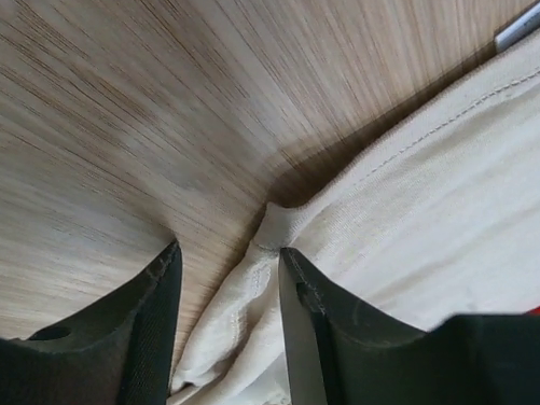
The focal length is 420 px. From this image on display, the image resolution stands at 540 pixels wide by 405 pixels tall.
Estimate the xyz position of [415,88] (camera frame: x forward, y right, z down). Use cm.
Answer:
(13.2, 4.4, -3.5)

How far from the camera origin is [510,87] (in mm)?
140

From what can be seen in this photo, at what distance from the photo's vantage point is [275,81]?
0.107m

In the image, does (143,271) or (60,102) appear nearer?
(60,102)

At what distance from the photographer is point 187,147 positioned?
0.112 m

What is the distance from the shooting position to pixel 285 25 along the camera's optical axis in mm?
95

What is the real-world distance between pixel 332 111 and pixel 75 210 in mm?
78

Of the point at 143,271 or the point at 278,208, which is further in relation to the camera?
the point at 278,208

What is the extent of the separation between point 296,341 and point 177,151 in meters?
0.058

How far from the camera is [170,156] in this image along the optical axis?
0.112 metres

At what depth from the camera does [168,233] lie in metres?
0.139

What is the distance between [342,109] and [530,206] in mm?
184

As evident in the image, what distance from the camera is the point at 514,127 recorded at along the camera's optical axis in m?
0.163

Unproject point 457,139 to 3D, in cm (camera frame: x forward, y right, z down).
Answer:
(15.5, 6.7, -2.3)

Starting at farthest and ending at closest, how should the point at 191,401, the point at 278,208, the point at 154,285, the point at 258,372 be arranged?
the point at 191,401
the point at 258,372
the point at 278,208
the point at 154,285

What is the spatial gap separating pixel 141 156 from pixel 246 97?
31 millimetres

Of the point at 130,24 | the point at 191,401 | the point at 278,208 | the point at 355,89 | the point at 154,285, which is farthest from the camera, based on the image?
the point at 191,401

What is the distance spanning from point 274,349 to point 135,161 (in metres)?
0.154

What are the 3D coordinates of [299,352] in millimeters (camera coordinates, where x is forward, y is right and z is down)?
(100, 7, 35)

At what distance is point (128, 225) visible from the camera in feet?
0.418

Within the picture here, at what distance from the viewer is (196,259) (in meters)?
0.160

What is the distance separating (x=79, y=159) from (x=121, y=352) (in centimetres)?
5.5

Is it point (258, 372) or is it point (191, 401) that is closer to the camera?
point (258, 372)
